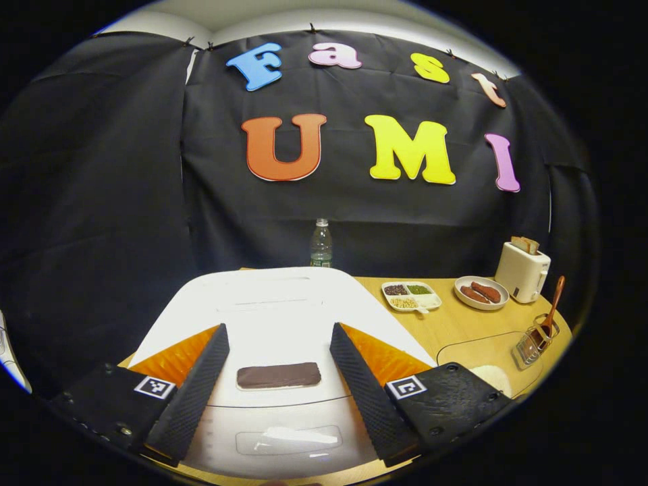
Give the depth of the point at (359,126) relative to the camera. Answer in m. around 0.676m
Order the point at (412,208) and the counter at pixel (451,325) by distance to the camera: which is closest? the counter at pixel (451,325)
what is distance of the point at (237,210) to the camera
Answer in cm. around 74.2cm
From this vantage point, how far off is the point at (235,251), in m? around 0.798m
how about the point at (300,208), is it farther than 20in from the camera yep
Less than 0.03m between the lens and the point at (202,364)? nope
